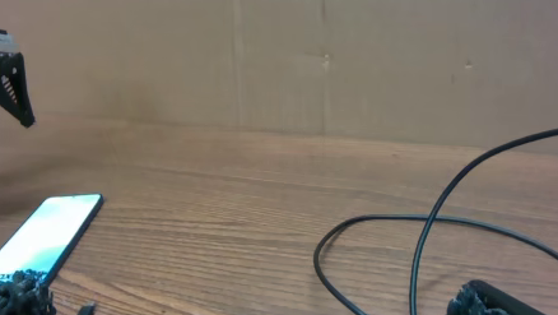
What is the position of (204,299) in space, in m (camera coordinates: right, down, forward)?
(-0.063, 0.120, 0.350)

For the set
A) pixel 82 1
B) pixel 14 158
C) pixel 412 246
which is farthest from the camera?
pixel 82 1

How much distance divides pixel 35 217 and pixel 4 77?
16.2 centimetres

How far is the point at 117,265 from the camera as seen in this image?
39.5 cm

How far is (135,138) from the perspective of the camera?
2.272 feet

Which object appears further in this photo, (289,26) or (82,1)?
(82,1)

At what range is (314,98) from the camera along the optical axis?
2.091 ft

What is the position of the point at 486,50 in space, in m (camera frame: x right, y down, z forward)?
(0.264, -0.137, 0.535)

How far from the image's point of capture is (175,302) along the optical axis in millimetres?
348

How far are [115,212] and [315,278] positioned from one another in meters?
0.257

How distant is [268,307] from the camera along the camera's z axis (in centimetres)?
33.8

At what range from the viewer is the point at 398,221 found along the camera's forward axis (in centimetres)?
43.6

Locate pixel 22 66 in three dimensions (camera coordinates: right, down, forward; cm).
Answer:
(-28.5, -10.0, 44.1)

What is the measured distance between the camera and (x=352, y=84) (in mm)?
610

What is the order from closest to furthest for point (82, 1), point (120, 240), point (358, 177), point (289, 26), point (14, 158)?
point (120, 240) → point (358, 177) → point (289, 26) → point (14, 158) → point (82, 1)

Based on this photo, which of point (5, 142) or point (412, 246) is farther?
point (5, 142)

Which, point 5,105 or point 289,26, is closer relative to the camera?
point 5,105

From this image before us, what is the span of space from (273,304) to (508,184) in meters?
0.322

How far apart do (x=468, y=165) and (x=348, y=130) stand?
0.178 meters

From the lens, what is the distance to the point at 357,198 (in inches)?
18.95

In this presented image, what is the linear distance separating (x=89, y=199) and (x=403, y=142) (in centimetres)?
43.5

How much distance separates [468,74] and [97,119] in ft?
2.153

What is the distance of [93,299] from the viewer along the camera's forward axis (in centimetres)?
35.6
